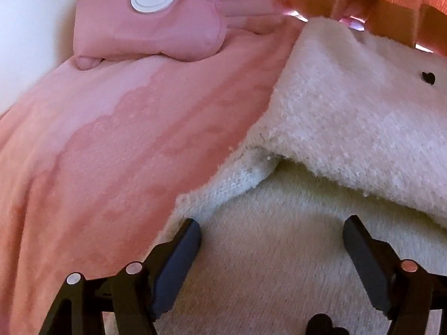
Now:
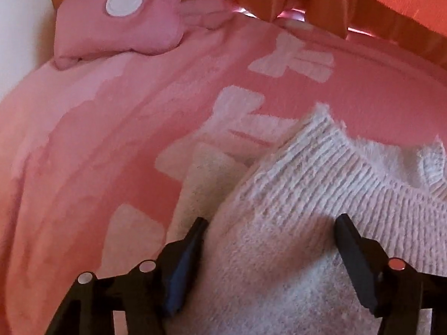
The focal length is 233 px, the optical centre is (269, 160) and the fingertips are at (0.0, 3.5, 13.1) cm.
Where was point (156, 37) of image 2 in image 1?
[191, 39]
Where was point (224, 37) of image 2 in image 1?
[274, 44]
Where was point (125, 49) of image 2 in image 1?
[154, 52]
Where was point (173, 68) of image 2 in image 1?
[211, 80]
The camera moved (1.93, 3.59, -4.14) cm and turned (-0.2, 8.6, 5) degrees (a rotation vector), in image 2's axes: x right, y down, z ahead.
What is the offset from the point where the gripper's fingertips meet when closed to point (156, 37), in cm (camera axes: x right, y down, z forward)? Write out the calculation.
In image 1: (191, 39)
Lens distortion: too large to triangulate
Depth ≈ 22.9 cm
Right of the camera ≈ -13.7 cm
Down from the camera ≈ -14.9 cm
From the fingertips = (right, down, depth) - fingertips = (-13.7, -14.9, 22.9) - (0.0, 3.5, 13.1) = (-13.7, -18.4, 9.8) cm
Between the fingers? no
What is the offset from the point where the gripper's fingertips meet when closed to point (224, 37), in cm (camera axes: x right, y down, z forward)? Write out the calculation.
In image 1: (274, 44)
Lens distortion: too large to triangulate
Depth ≈ 25.8 cm
Right of the camera ≈ -5.6 cm
Down from the camera ≈ -15.4 cm
From the fingertips = (right, down, depth) - fingertips = (-5.6, -15.4, 25.8) - (0.0, 3.5, 13.1) = (-5.6, -18.9, 12.7) cm
Between the fingers? no
